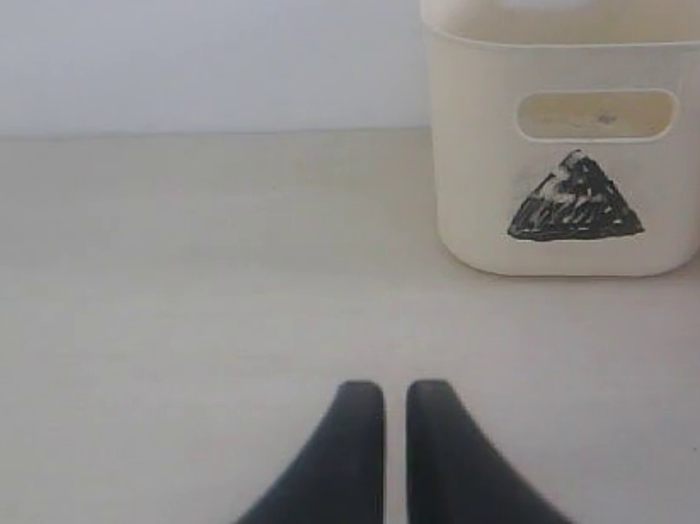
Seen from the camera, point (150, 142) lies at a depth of 27.3 inches.
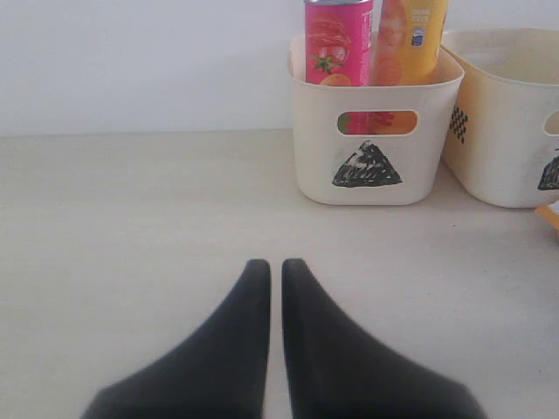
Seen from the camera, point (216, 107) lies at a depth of 26.7 inches.
